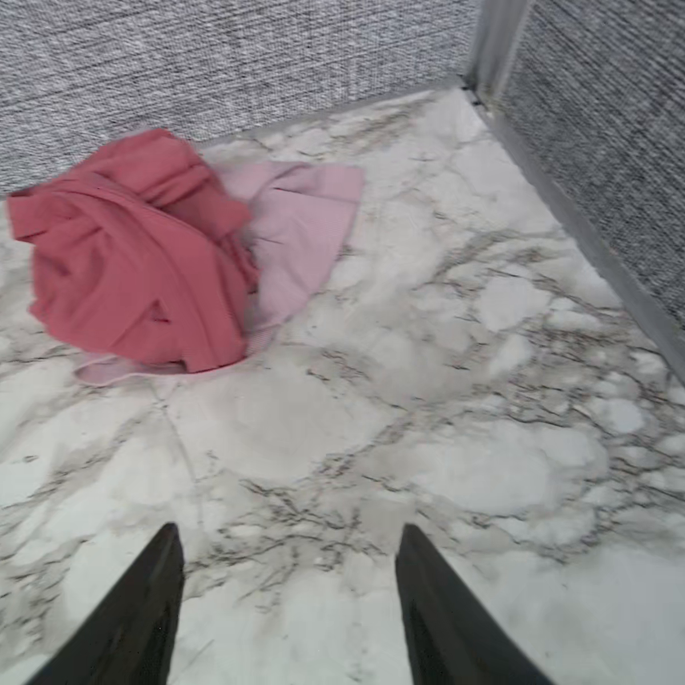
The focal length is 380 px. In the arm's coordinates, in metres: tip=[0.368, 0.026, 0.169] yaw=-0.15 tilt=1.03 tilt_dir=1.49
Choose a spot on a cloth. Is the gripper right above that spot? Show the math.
Cloth: pixel (145, 274)
Where the gripper would land: (319, 570)
Offset right in the image ≈ -0.101 m
Offset up in the image ≈ 0.154 m
Image right, in the arm's axes = (cos(yaw), sin(yaw)) = (cos(-0.15), sin(-0.15)) = (0.989, -0.149)
Image up, in the arm's axes = (-sin(yaw), cos(yaw)) = (0.149, 0.989)
Move = offset right × image right + offset up × image up = -0.101 × (0.989, -0.149) + 0.154 × (0.149, 0.989) = (-0.077, 0.167) m
Target = tip + move = (0.368, 0.026) + (-0.077, 0.167) = (0.291, 0.193) m
Length of the move = √((-0.077)² + 0.167²) = 0.184 m
Lined up (within 0.02 m)? 0.184 ≥ 0.02, so no
